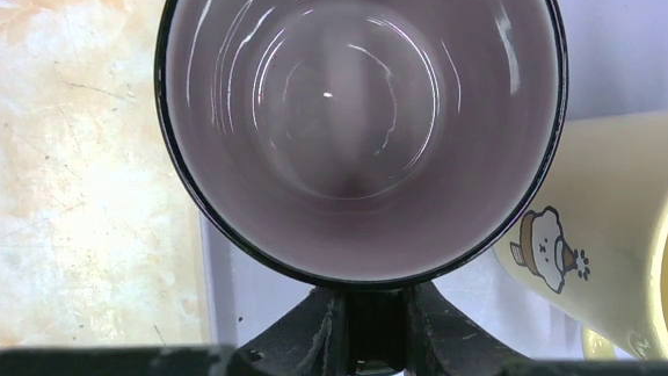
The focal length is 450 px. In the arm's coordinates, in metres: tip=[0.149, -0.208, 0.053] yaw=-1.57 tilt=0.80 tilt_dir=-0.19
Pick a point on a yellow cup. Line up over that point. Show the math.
Yellow cup: pixel (626, 238)
Where the gripper would land: (361, 246)
Gap right in the image: about 0.054 m
Gap up in the image: about 0.015 m
Image right, in the arm's axes = (cos(yaw), sin(yaw)) = (cos(-1.57), sin(-1.57)) = (0.001, -1.000)
Image up, in the arm's axes = (-sin(yaw), cos(yaw)) = (1.000, 0.001)
Move = gap right * image right + gap up * image up = 0.054 * (0.001, -1.000) + 0.015 * (1.000, 0.001) = (0.015, -0.054) m
New position = tip + move = (0.149, -0.208) + (0.015, -0.054) = (0.164, -0.262) m
Length of the move = sqrt(0.015^2 + (-0.054)^2) = 0.056 m
Lined up to begin with (within 0.02 m)? 0.056 >= 0.02, so no
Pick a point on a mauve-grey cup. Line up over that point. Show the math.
Mauve-grey cup: pixel (361, 84)
Where the gripper would land: (361, 246)
Gap right in the image: about -0.007 m
Gap up in the image: about 0.057 m
Image right, in the arm's axes = (cos(yaw), sin(yaw)) = (cos(-1.57), sin(-1.57)) = (0.001, -1.000)
Image up, in the arm's axes = (-sin(yaw), cos(yaw)) = (1.000, 0.001)
Move = gap right * image right + gap up * image up = -0.007 * (0.001, -1.000) + 0.057 * (1.000, 0.001) = (0.057, 0.007) m
New position = tip + move = (0.149, -0.208) + (0.057, 0.007) = (0.206, -0.201) m
Length of the move = sqrt(0.057^2 + 0.007^2) = 0.057 m
Lined up to begin with (within 0.02 m)? 0.057 >= 0.02, so no
